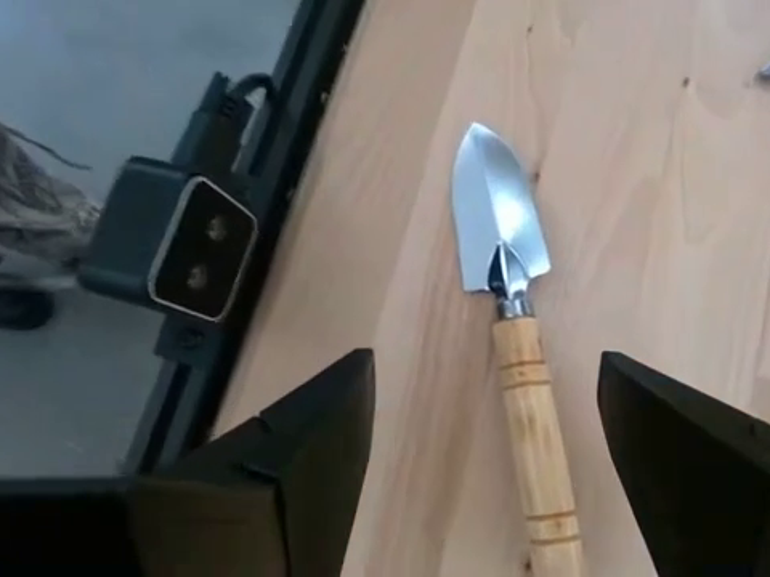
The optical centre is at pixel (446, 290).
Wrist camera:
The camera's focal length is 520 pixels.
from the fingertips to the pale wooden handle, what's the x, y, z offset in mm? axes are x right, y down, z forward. (21, 37, 61)
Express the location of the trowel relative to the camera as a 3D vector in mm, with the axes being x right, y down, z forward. (21, -16, 194)
